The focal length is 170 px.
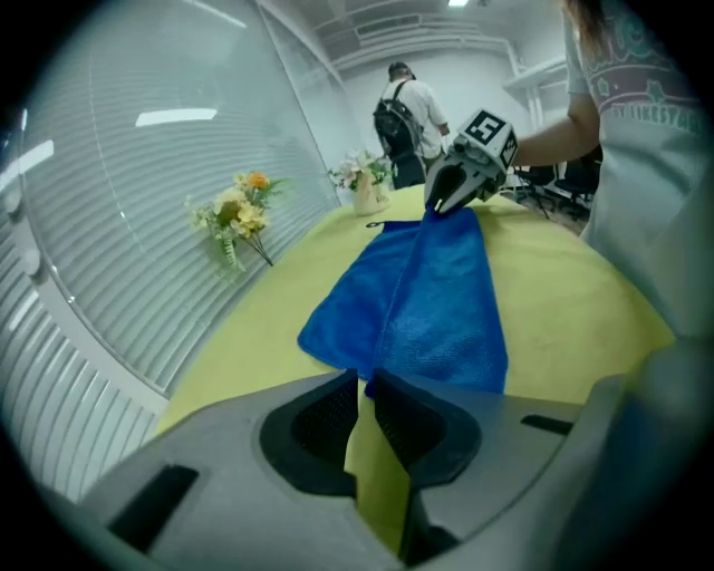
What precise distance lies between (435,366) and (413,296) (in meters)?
0.065

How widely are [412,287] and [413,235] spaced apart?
0.130m

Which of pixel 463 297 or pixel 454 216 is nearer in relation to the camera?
pixel 463 297

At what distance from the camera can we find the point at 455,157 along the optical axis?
0.232 meters

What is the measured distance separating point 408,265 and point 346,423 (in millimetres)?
153

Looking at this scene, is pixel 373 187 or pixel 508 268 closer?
pixel 508 268

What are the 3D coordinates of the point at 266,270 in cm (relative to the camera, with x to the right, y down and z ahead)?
(-25.9, -4.2, 42.0)

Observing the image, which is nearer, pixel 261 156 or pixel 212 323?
pixel 212 323

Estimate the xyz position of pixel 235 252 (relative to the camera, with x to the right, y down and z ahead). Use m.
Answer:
(-0.295, -0.079, 0.340)

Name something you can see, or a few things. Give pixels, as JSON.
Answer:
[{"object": "person", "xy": [406, 110]}]

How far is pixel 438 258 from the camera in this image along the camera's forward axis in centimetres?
18.2

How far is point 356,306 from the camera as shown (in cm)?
17.8

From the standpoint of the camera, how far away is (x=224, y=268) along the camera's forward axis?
299 mm

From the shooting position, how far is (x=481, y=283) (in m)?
0.143

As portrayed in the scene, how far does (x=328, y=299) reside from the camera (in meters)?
0.201

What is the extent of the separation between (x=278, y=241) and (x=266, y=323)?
0.349 m

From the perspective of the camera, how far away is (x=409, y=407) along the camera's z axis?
0.225ft

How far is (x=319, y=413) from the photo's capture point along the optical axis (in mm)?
65
